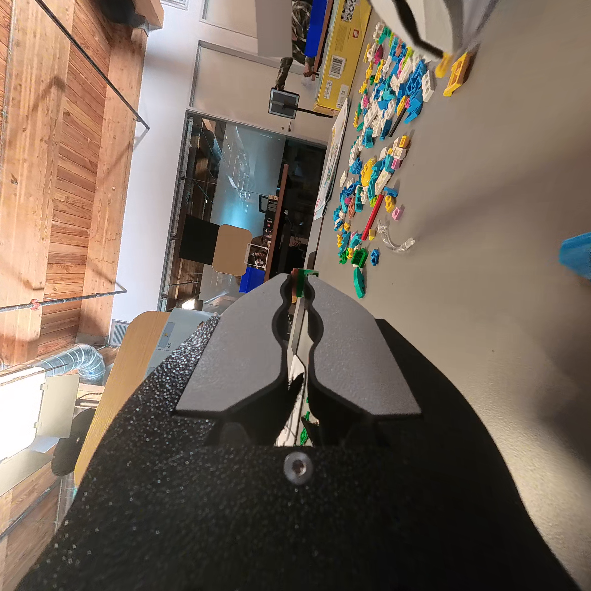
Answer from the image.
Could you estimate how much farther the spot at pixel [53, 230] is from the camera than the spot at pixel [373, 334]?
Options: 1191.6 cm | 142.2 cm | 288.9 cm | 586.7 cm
288.9 cm
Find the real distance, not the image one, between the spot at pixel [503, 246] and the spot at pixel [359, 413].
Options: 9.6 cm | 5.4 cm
9.6 cm
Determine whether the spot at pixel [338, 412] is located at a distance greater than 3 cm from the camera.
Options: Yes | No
Yes
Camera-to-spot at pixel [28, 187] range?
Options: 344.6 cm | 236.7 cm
236.7 cm
